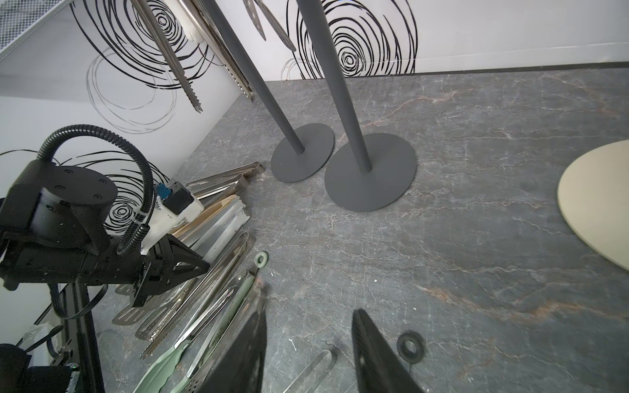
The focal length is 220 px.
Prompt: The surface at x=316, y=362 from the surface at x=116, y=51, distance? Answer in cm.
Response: 76.9

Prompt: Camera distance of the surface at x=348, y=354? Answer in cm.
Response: 23.6

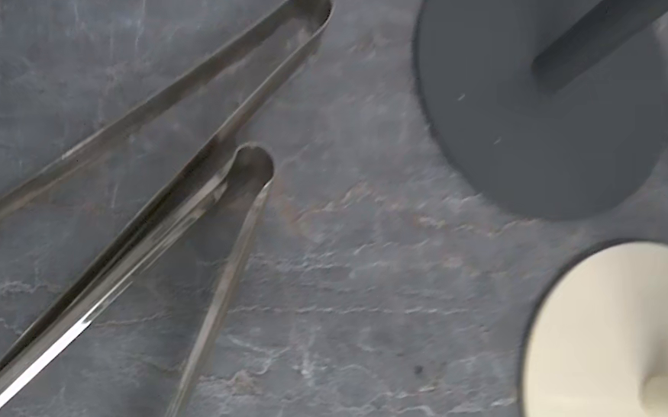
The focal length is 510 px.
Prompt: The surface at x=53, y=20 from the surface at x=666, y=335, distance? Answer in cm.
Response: 31.4

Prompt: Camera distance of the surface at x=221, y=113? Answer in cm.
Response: 23.0

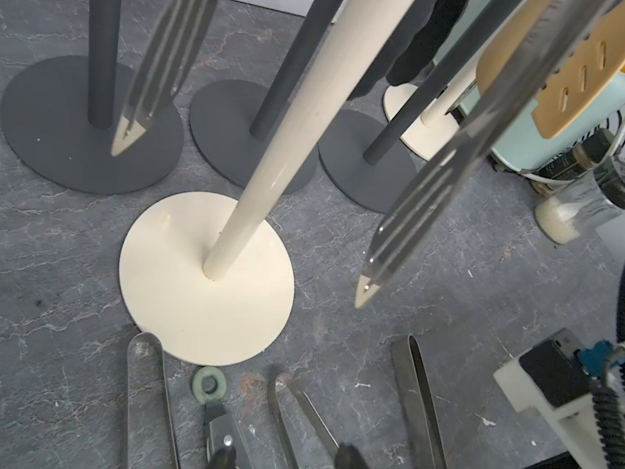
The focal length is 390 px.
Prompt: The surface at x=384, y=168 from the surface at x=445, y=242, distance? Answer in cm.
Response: 10.7

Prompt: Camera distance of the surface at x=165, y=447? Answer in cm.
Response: 23.8

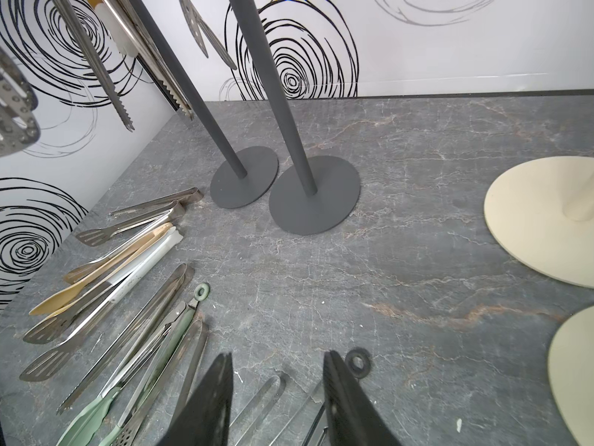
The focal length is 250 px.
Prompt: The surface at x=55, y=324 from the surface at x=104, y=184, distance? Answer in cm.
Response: 40.6

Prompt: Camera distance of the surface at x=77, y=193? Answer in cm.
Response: 60.7

